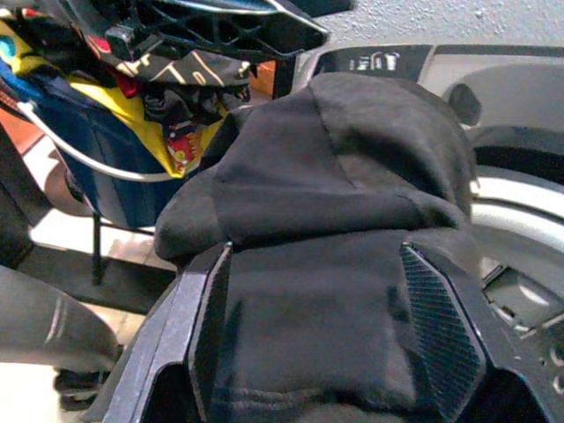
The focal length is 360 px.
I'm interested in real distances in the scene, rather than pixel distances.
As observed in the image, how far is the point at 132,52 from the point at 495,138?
0.313 m

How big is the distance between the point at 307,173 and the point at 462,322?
122 millimetres

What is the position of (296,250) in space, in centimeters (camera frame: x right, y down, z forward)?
(0.6, 1.9, 15.9)

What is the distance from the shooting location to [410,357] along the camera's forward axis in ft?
0.366

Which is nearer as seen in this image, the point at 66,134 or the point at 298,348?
the point at 298,348

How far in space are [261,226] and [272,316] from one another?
0.044 meters

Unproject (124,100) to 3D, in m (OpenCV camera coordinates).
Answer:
(-0.181, -0.122, 0.408)

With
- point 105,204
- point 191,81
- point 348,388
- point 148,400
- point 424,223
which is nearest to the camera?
point 148,400

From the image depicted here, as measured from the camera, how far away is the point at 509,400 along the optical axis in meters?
0.065

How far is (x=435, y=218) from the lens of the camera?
5.88 inches

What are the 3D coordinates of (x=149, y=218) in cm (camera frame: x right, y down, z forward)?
(-21.9, 2.0, 58.5)

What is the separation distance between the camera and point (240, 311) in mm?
139

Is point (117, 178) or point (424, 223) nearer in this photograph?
point (424, 223)

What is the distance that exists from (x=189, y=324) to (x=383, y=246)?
0.309 ft

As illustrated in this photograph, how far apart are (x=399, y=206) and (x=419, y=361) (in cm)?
6.2

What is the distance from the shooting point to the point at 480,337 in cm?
7.1

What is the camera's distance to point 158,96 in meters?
0.419

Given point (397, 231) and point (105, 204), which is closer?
point (397, 231)

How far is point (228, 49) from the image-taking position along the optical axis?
0.145 meters

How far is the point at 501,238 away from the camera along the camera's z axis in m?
0.364

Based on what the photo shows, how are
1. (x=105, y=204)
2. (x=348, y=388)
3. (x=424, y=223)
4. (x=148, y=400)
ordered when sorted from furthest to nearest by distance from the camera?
(x=105, y=204) → (x=424, y=223) → (x=348, y=388) → (x=148, y=400)

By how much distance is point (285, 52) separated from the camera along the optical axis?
0.473 ft

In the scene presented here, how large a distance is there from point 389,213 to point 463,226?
0.034 meters
